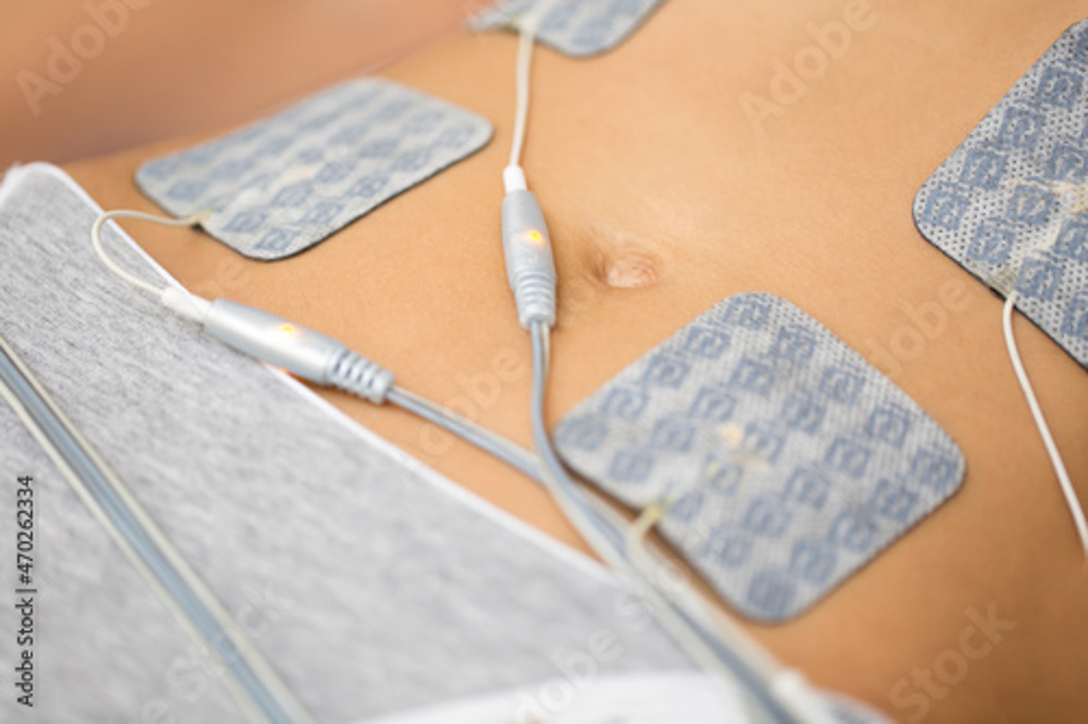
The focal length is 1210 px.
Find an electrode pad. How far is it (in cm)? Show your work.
Location: (764, 451)
Endpoints: (582, 403), (938, 503)
Apparent size = √((938 − 582)² + (503 − 403)²) = 370 px
Actual size ≈ 5.6 cm
Distance from the camera = focal length × actual size ÷ apparent size = 1210 × 5.6 ÷ 370 = 18.3 cm
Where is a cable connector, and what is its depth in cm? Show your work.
Location: (297, 351)
Endpoints: (205, 314), (390, 388)
Apparent size = √((390 − 205)² + (388 − 314)²) = 199 px
Actual size ≈ 3.2 cm
Distance from the camera = focal length × actual size ÷ apparent size = 1210 × 3.2 ÷ 199 = 19.5 cm
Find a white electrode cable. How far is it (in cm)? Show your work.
Location: (523, 88)
Endpoints: (516, 166), (527, 18)
Apparent size = √((527 − 516)² + (166 − 18)²) = 148 px
Actual size ≈ 3.2 cm
Distance from the camera = focal length × actual size ÷ apparent size = 1210 × 3.2 ÷ 148 = 26.2 cm
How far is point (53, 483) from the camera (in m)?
0.190
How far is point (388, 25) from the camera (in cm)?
32.8
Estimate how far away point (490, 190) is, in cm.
22.9
